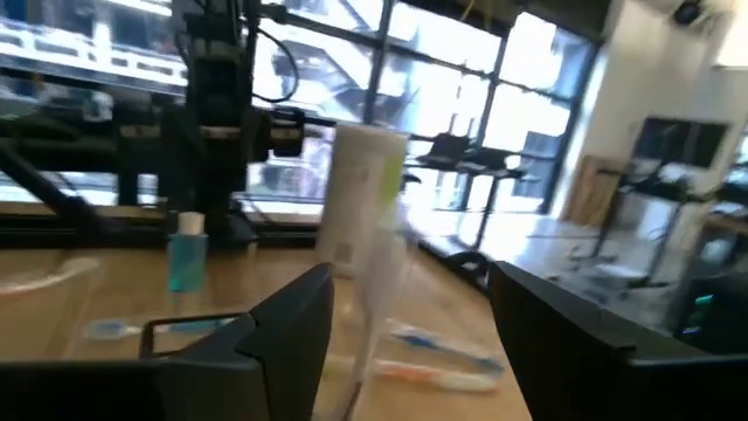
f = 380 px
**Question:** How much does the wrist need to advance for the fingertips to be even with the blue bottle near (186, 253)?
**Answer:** 28.3 cm

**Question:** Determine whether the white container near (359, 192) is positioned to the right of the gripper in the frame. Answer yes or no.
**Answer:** No

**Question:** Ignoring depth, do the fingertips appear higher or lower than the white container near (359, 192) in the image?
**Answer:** Lower

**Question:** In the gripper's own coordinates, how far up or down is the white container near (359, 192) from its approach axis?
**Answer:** 10.4 cm down

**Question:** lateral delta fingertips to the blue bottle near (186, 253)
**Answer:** 23.0 cm to the left

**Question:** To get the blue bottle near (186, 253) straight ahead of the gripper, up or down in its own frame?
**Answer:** Down

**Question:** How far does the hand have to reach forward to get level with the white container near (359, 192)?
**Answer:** 39.9 cm

